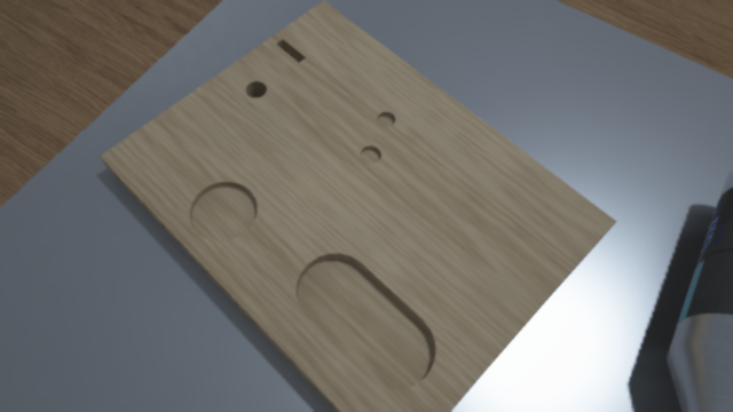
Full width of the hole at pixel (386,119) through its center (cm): 1.0 cm
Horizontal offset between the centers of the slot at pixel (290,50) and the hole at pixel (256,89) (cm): 3.3 cm
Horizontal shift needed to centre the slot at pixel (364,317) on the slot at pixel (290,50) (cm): 16.1 cm
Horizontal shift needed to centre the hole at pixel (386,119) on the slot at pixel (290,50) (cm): 7.1 cm
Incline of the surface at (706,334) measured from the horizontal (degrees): 61°
